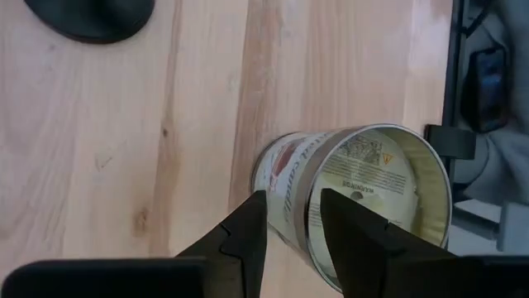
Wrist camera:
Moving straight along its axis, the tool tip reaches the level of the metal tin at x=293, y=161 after 2.8 cm.
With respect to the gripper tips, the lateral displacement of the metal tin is 0.3 cm to the right.
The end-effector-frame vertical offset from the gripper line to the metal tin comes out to 0.5 cm up.
